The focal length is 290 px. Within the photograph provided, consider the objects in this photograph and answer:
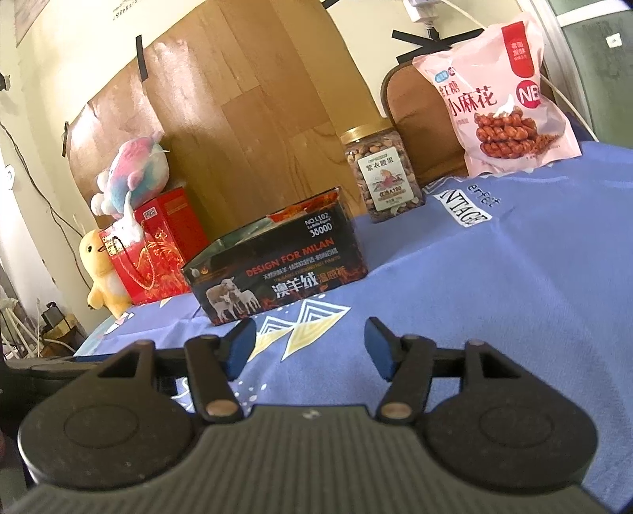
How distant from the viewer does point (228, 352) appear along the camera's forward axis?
0.301 feet

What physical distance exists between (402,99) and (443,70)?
10.0 cm

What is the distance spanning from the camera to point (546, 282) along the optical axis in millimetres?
163

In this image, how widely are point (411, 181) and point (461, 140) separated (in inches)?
5.35

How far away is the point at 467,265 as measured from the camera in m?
0.23

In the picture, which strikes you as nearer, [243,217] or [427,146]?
[427,146]

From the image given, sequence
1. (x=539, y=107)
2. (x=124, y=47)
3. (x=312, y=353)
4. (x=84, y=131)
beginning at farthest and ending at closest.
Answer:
(x=84, y=131) → (x=124, y=47) → (x=539, y=107) → (x=312, y=353)

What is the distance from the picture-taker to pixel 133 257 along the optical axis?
534 mm

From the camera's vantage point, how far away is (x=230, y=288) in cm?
32.7

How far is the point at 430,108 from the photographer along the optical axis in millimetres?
443

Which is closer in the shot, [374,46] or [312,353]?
[312,353]

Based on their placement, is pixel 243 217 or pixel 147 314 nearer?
pixel 147 314

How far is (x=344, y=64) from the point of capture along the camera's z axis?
1.485 feet

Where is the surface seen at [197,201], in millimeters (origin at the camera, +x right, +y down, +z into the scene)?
(-240, -116, 606)

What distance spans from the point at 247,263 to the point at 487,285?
236 millimetres

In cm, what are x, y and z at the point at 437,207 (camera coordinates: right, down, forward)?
(18.5, -6.6, 38.7)

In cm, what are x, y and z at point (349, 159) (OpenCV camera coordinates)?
(6.7, -15.0, 44.7)

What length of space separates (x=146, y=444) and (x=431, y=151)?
557mm

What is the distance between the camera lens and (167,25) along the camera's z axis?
434mm

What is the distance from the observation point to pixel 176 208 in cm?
52.7

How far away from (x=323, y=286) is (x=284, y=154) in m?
0.33

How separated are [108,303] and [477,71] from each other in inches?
34.33

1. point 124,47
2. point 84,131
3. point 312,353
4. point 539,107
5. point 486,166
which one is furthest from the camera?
point 84,131
